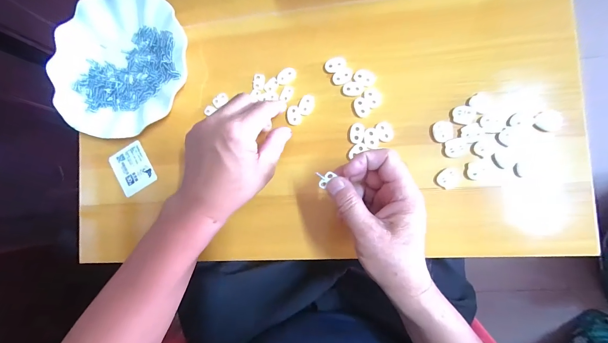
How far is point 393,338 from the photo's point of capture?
341 mm

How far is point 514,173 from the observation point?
0.298 m

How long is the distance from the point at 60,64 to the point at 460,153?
50.2cm

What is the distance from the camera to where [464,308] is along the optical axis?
0.380 metres

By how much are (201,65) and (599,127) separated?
1395 mm

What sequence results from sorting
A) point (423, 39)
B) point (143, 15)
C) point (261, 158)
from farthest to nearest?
point (143, 15), point (423, 39), point (261, 158)

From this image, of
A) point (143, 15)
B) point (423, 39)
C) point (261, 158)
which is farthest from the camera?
point (143, 15)

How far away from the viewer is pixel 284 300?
15.12 inches

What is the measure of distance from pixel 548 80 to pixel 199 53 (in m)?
0.413

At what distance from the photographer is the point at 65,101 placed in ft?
1.171

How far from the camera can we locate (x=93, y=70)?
0.368 metres

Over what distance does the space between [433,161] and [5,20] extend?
823 mm

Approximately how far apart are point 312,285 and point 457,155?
0.250 meters

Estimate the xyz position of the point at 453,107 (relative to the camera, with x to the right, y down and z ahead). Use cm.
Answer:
(16.5, -7.1, 30.8)

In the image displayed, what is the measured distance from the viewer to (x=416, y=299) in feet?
0.773

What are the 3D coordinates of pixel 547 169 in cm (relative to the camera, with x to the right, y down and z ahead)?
(25.6, -0.2, 29.4)

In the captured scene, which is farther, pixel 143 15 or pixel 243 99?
pixel 143 15

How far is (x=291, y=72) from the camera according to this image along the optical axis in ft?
1.100

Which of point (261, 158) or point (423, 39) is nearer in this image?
point (261, 158)

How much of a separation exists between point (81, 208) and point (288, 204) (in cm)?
27.6

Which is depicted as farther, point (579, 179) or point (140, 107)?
point (140, 107)

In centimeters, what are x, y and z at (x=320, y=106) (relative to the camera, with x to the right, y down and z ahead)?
(2.0, -7.7, 33.2)

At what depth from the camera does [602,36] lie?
109.9 centimetres
